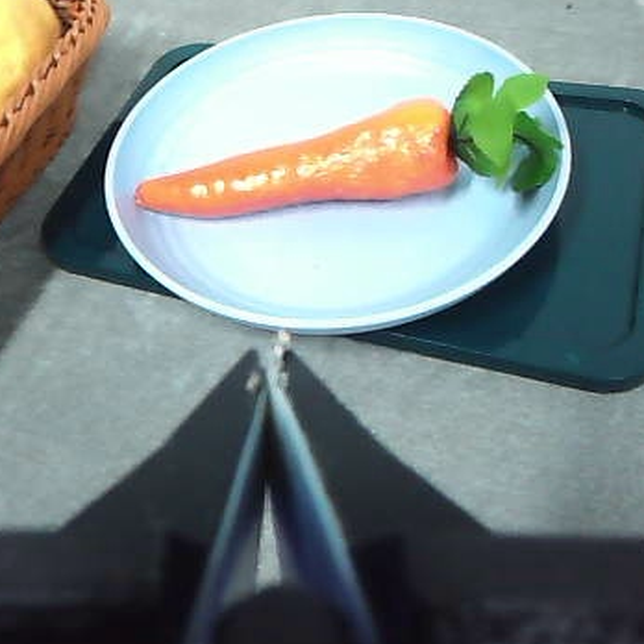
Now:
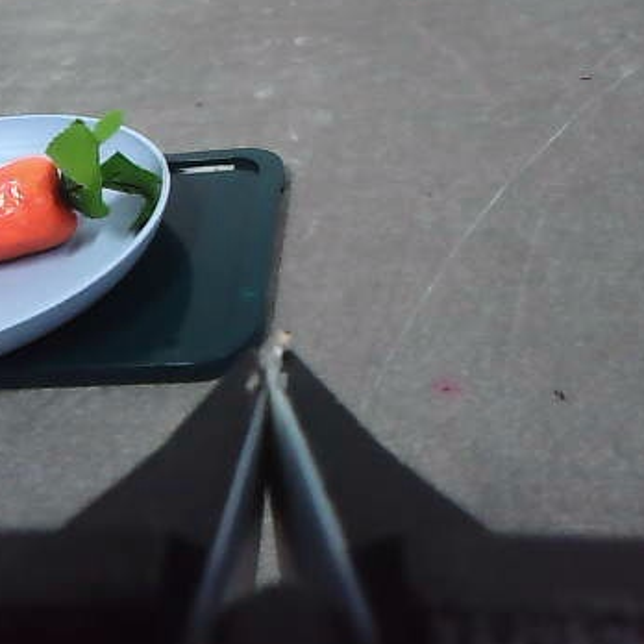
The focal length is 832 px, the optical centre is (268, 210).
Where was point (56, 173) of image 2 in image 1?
[451, 122]
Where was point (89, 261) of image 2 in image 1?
[470, 217]
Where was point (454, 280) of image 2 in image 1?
out of view
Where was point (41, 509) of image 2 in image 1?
hidden
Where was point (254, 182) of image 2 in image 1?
out of view
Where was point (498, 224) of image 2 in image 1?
out of view
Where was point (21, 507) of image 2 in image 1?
hidden
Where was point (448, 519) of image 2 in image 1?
on the gripper
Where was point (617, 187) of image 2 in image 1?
out of view
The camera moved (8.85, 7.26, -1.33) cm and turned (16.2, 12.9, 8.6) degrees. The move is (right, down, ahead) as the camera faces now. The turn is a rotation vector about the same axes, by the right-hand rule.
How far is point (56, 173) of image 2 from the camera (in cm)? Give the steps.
Match in image 1: (451, 122)
Lens distortion: small
Corrected for the turn = (451, 122) rotated by (-16.2, -12.9, -8.6) degrees = (264, 346)
Shift in x = 264 - 56 = 208 px
Pixels from centre = 264 - 268 = -4 px
Depth = (focal length * move right - pixels from centre * move ahead) / shift = (832 * 8.85 - (-4) * (-1.33)) / 208 = (7363.2 - 5.32) / 208 = 7357.88 / 208 = 35.4 cm
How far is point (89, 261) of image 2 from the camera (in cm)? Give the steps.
Match in image 1: (470, 217)
Lens distortion: small
Corrected for the turn = (470, 217) rotated by (-16.2, -12.9, -8.6) degrees = (299, 439)
Shift in x = 299 - 89 = 210 px
Pixels from centre = 299 - 268 = 31 px
Depth = (focal length * move right - pixels from centre * move ahead) / shift = (832 * 8.85 - 31 * (-1.33)) / 210 = (7363.2 - (-41.23)) / 210 = 7404.43 / 210 = 35.3 cm
